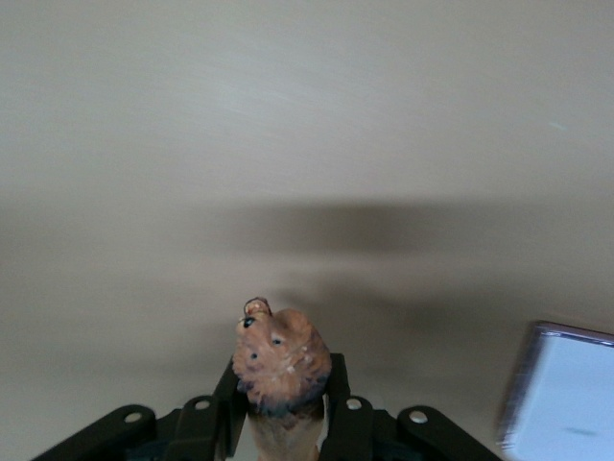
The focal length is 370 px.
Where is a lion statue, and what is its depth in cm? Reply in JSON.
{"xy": [280, 362], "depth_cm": 12.3}
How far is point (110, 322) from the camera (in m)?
0.235
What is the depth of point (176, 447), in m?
0.089
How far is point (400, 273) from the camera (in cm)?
22.2
